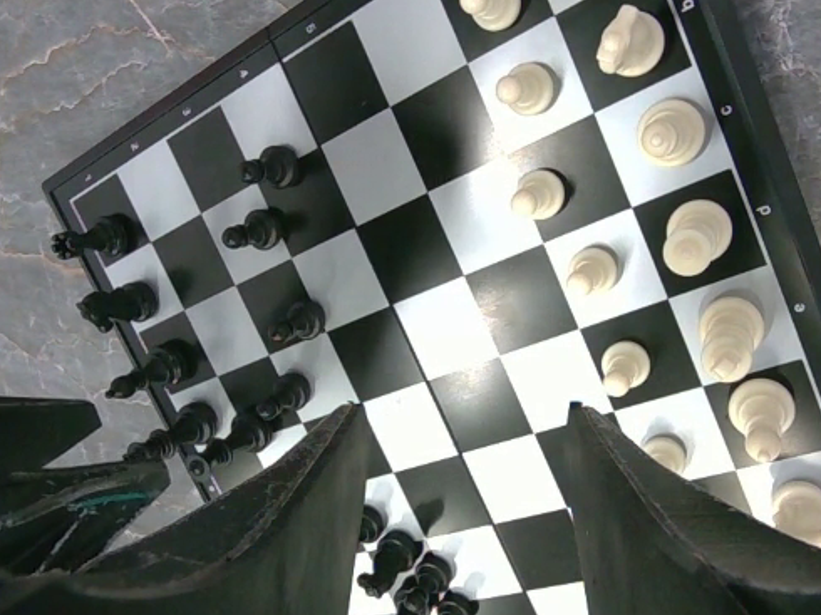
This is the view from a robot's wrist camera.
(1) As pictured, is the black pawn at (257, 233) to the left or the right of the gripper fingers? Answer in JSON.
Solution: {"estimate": "left"}
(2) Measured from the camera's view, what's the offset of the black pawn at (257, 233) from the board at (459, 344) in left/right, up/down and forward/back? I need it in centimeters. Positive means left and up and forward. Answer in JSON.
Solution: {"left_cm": 7.7, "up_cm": 4.2, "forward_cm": 0.8}
